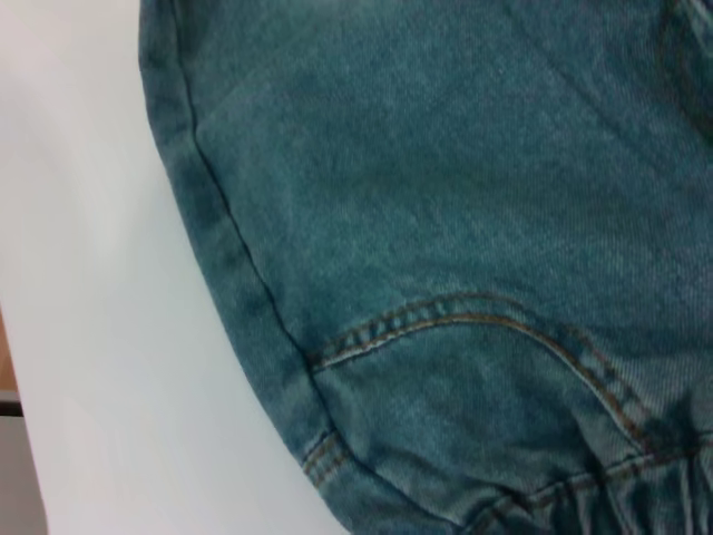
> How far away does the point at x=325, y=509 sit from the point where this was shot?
22.4 cm
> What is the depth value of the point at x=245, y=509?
23.4 cm
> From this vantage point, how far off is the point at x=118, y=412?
25.9 cm
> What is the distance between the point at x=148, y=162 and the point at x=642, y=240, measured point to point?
19.2 cm
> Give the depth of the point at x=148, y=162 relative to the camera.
28.1 cm
